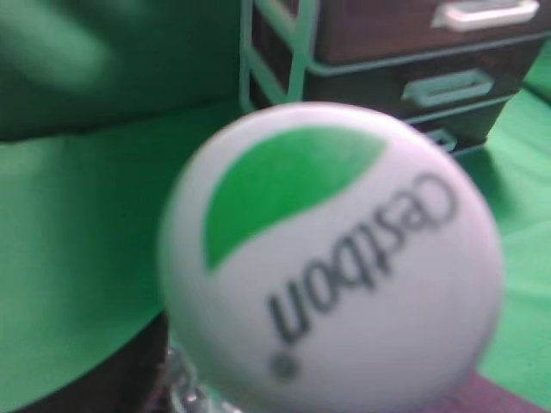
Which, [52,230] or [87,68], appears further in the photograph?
[87,68]

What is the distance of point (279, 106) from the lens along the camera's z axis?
1.825 feet

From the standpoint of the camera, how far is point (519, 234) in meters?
0.56

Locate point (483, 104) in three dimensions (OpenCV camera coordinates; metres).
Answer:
(0.282, -0.119, 0.579)

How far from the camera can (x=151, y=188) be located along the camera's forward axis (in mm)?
572

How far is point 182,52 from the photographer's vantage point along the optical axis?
625 mm

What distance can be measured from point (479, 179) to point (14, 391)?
0.62 meters

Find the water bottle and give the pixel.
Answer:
[331, 258]

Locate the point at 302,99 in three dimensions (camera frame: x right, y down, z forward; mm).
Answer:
(31, -106, 481)

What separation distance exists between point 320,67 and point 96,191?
0.33m

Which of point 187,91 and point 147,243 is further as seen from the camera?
point 187,91

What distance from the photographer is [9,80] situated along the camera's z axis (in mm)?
549

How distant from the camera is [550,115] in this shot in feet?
2.44

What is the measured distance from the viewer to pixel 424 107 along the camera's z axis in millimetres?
537

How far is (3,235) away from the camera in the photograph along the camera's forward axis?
1.660ft

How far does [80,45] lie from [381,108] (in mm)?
399

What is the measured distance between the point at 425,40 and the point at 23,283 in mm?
506
